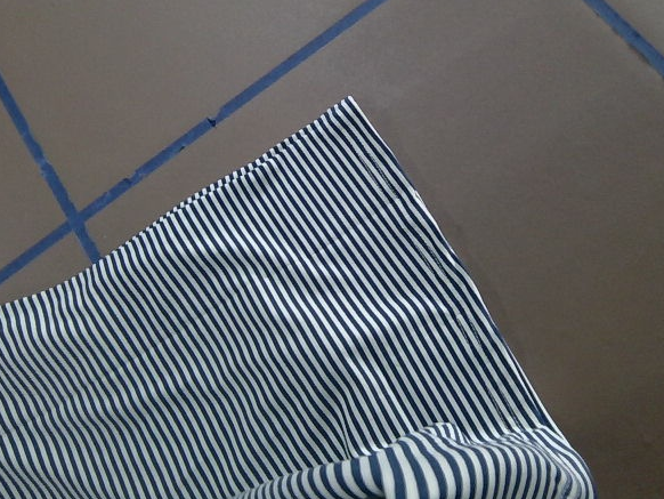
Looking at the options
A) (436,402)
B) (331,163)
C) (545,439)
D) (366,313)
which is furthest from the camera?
(331,163)

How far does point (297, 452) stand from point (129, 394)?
0.120m

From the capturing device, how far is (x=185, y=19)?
1.382 ft

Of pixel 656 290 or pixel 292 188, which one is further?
pixel 292 188

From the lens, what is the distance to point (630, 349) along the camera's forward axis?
0.303m

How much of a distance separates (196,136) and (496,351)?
0.260 metres

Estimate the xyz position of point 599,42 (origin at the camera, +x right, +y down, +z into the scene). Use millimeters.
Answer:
(180, -139, 350)

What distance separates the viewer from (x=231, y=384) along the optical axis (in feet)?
1.133

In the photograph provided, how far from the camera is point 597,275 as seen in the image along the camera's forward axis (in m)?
0.316

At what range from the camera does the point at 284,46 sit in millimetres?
398

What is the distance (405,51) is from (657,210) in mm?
198

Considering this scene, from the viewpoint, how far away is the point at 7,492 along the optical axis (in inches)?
14.12

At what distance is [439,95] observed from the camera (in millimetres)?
364

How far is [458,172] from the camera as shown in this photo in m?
0.349

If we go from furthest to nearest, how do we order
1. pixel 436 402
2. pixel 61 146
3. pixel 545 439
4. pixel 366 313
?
pixel 61 146 > pixel 366 313 > pixel 436 402 > pixel 545 439

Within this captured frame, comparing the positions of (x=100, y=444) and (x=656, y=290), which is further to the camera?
(x=100, y=444)

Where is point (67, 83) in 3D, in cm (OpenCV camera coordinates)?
(-21.3, -13.4, 42.9)

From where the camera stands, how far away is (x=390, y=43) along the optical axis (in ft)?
1.248

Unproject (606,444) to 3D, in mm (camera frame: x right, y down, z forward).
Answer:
(155, 110, 294)

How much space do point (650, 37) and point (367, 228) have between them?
0.228 m

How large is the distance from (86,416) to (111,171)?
0.578ft

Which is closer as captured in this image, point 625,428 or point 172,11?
point 625,428

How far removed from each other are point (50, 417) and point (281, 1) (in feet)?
1.130
